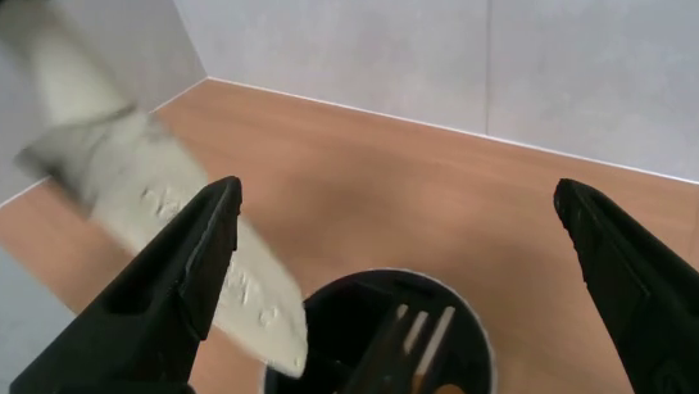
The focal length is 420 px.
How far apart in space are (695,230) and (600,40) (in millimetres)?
272

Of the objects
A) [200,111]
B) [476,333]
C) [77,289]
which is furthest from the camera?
[200,111]

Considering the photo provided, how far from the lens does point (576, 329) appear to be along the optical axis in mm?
454

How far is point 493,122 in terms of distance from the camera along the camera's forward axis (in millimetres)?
714

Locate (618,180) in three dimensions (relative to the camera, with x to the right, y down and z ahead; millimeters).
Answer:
(399, -25, 600)

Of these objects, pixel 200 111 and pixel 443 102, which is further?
pixel 200 111

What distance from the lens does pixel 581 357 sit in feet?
1.411

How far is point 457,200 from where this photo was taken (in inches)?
25.36

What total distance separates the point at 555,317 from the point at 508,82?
1.200 ft

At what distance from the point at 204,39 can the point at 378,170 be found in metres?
0.646

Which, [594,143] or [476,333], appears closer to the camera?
[476,333]

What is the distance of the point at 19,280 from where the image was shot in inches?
37.67

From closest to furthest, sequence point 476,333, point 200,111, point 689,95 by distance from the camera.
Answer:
1. point 476,333
2. point 689,95
3. point 200,111

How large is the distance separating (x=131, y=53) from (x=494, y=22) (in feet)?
2.729

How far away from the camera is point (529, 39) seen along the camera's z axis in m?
0.583

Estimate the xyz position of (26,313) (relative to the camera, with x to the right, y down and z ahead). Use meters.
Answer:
(-0.731, 0.265, 0.984)

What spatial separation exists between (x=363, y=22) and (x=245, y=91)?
1.512 ft

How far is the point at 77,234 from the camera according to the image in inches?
31.26

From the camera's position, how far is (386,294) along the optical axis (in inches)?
11.77

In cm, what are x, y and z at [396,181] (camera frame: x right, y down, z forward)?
(8.1, -2.7, 70.8)

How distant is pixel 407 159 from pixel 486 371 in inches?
20.94

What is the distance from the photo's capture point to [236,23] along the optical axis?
3.158 ft
